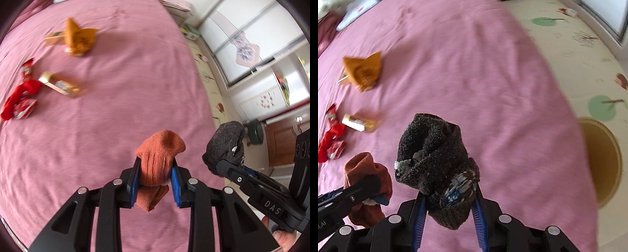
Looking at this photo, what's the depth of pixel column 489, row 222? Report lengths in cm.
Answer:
about 7.6 centimetres
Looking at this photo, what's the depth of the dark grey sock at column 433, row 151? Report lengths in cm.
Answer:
about 9.9 centimetres
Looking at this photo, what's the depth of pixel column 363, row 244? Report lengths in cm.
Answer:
about 5.0 centimetres
